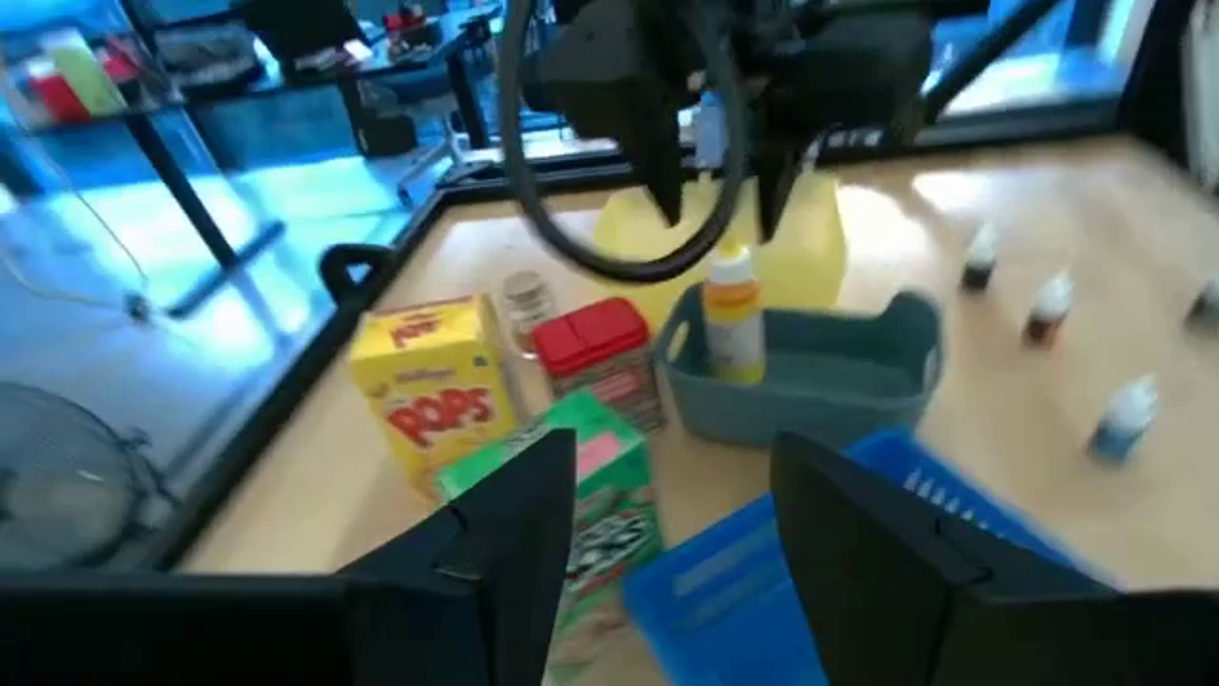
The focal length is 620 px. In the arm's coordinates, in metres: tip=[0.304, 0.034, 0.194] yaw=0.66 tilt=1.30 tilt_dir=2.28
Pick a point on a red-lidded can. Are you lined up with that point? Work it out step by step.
Red-lidded can: at (595, 353)
Spot straight below the gripper: below the image
Offset right in the image ≈ -0.042 m
Offset up in the image ≈ 0.201 m
Image right, in the arm's axes = (cos(yaw), sin(yaw)) = (cos(0.66), sin(0.66)) = (0.790, 0.613)
Image up, in the arm's axes = (-sin(yaw), cos(yaw)) = (-0.613, 0.790)
Move = offset right × image right + offset up × image up = -0.042 × (0.790, 0.613) + 0.201 × (-0.613, 0.790) = (-0.156, 0.133) m
Goal = tip + move = (0.304, 0.034) + (-0.156, 0.133) = (0.148, 0.167) m
Length of the move = √((-0.156)² + 0.133²) = 0.205 m
Lined up (within 0.02 m)? 0.205 ≥ 0.02, so no
